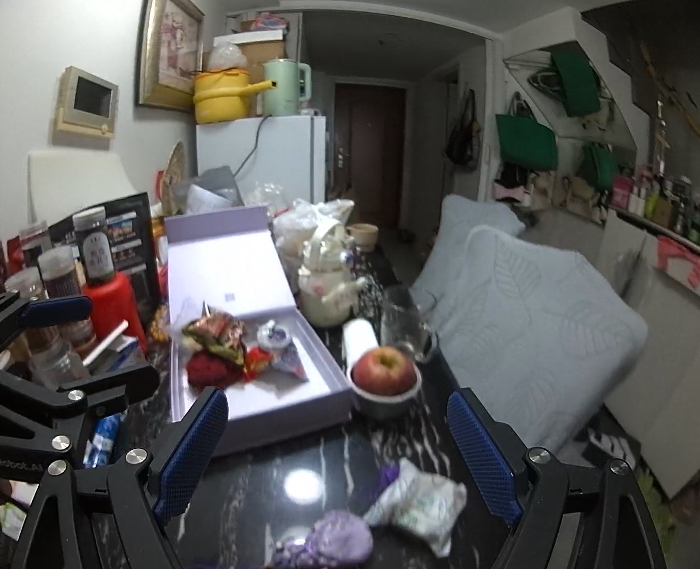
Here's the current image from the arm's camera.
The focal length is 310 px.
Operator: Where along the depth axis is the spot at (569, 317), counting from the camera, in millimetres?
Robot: 409 millimetres
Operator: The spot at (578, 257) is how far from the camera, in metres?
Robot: 0.452 metres
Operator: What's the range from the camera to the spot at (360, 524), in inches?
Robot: 9.0 inches
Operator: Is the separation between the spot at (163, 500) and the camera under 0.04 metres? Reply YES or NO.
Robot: NO
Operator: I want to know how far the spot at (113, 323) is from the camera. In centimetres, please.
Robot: 39.4 centimetres
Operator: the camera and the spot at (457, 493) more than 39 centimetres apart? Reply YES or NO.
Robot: NO
